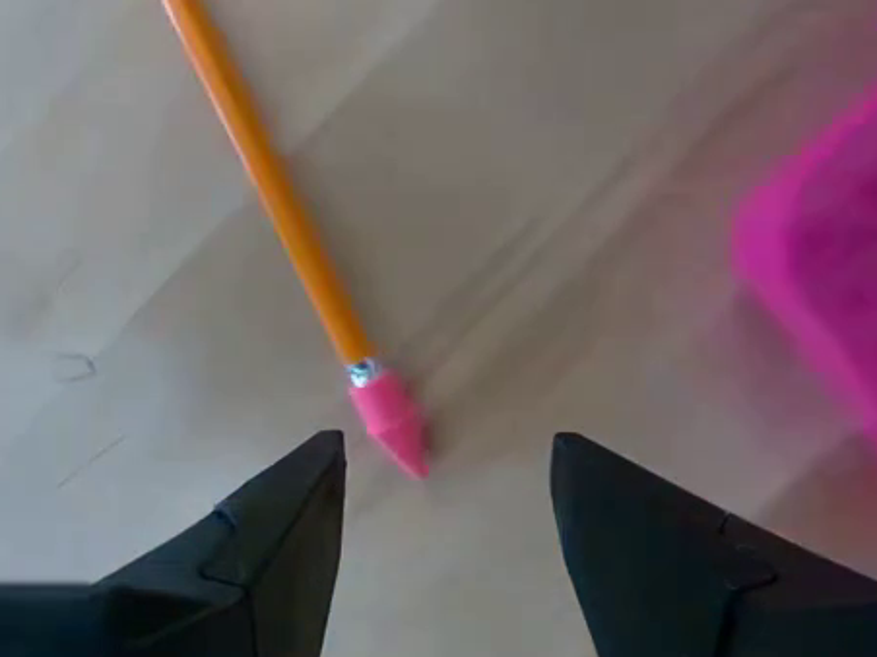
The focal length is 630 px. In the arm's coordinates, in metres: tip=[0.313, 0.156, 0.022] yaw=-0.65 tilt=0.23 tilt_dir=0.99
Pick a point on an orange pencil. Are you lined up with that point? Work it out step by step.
Orange pencil: at (379, 394)
Going straight down, the gripper lands at: (449, 417)
Offset right in the image ≈ -0.017 m
Offset up in the image ≈ 0.006 m
Image right, in the arm's axes = (cos(yaw), sin(yaw)) = (cos(-0.65), sin(-0.65)) = (0.796, -0.605)
Image up, in the arm's axes = (-sin(yaw), cos(yaw)) = (0.605, 0.796)
Move = offset right * image right + offset up * image up = -0.017 * (0.796, -0.605) + 0.006 * (0.605, 0.796) = (-0.010, 0.015) m
New position = tip + move = (0.313, 0.156) + (-0.010, 0.015) = (0.303, 0.171) m
Distance to move = sqrt((-0.010)^2 + 0.015^2) = 0.018 m
Lined up (within 0.02 m)? 0.018 < 0.02, so yes
